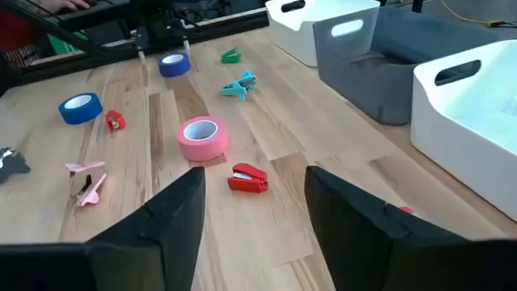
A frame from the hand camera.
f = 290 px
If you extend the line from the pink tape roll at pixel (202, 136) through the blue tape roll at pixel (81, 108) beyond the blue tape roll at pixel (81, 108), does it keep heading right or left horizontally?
left
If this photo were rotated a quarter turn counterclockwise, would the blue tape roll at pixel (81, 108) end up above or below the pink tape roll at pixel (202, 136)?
below
